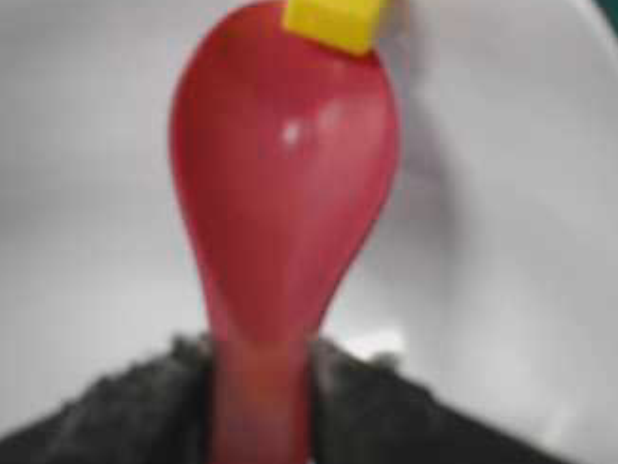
The actual distance between the surface at (93, 133) and the surface at (158, 247) is close to 25 millimeters.
The camera depth at the surface at (495, 402) is 210 millimeters.
The surface at (471, 118) lies at a distance from the surface at (510, 375) of about 46 millimeters.
From the camera, the surface at (93, 133) is more distant than the surface at (565, 427) by 40 millimeters.
